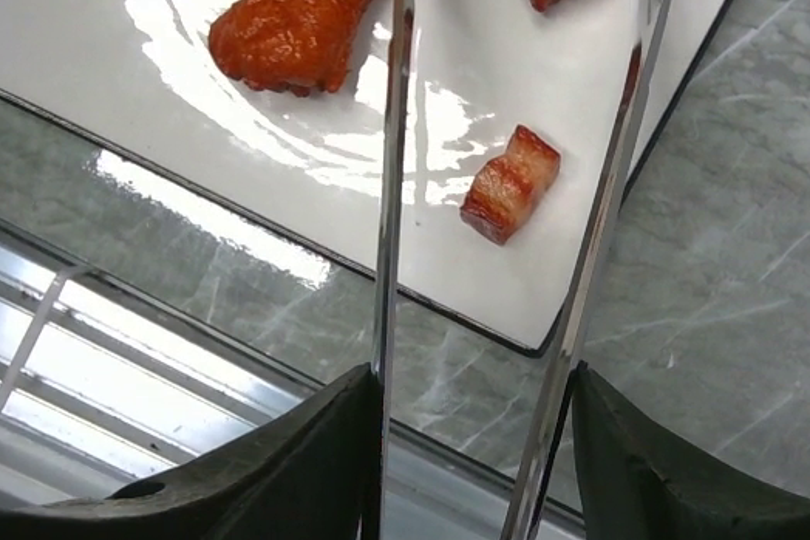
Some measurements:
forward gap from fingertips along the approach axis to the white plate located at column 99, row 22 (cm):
11.2
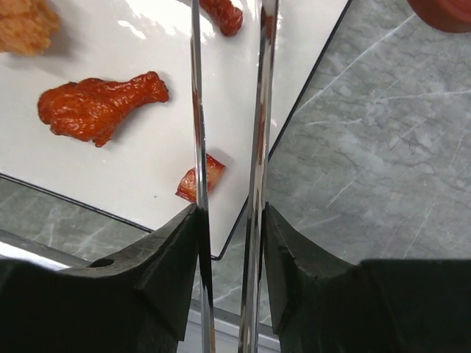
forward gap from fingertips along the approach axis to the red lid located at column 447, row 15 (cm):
13.7
